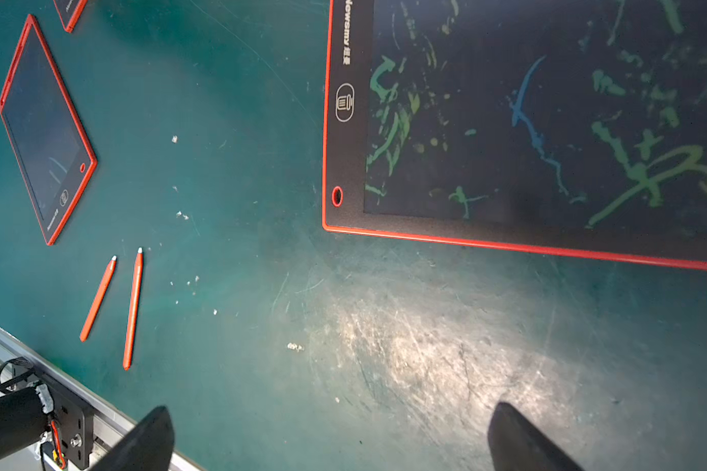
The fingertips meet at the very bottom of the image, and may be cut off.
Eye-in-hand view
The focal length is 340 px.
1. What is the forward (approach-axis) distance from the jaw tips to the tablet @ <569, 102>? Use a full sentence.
The axial distance from the jaws to the tablet @ <569, 102> is 4.0 in.
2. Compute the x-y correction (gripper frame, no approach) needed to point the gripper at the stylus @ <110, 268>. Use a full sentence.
The alignment correction needed for the stylus @ <110, 268> in the gripper's own frame is 8.8 in to the left and 3.7 in down.
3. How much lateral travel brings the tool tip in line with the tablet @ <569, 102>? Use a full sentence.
The left/right gap between the gripper fingers and the tablet @ <569, 102> measures 4.1 in to the right.
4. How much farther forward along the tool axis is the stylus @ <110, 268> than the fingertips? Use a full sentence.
The stylus @ <110, 268> lies ahead of the gripper tips, along the gripper axis, by 9.3 in.
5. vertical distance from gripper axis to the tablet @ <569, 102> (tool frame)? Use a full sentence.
The up/down move of the end effector in its own frame that lines it up with the tablet @ <569, 102> is 2.7 in up.
